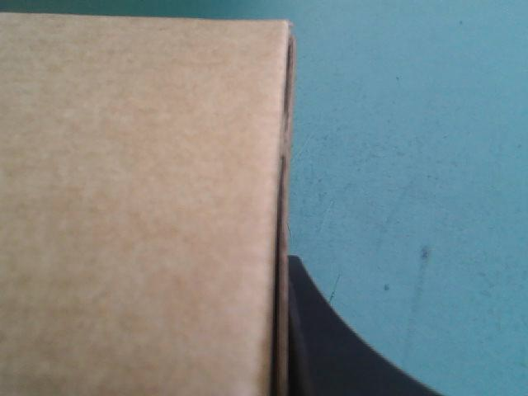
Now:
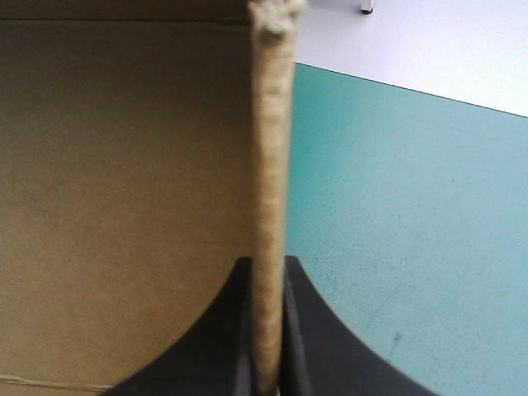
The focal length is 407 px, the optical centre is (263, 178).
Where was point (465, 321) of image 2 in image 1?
[513, 214]
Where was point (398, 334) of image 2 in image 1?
[426, 248]
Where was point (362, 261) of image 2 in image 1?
[355, 151]
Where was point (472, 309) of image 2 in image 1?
[518, 196]
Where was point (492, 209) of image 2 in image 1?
[518, 57]
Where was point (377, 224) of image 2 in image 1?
[368, 95]
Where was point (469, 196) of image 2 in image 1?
[486, 43]
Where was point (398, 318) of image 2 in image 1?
[420, 226]
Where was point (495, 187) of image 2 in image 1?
[515, 28]
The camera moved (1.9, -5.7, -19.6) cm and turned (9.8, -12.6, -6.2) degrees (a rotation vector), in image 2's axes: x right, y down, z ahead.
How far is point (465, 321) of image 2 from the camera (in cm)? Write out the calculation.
In image 1: (513, 214)
Lens distortion: small
Without the rotation = (513, 214) rotated by (-9.8, 12.6, 6.2) degrees = (662, 340)
Parallax in x = 662 − 465 = 197 px
Pixels from centre = 662 − 263 = 399 px
Depth = (focal length × move right − pixels from centre × move ahead) / parallax = (407 × 1.9 − 399 × (-19.6)) / 197 = (773.3 − (-7820.4)) / 197 = 8593.7 / 197 = 43.6 cm
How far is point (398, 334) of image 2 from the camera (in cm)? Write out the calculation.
In image 1: (426, 248)
Lens distortion: small
Without the rotation = (426, 248) rotated by (-9.8, 12.6, 6.2) degrees = (540, 363)
Parallax in x = 540 − 398 = 142 px
Pixels from centre = 540 − 263 = 277 px
Depth = (focal length × move right − pixels from centre × move ahead) / parallax = (407 × 1.9 − 277 × (-19.6)) / 142 = (773.3 − (-5429.2)) / 142 = 6202.5 / 142 = 43.7 cm
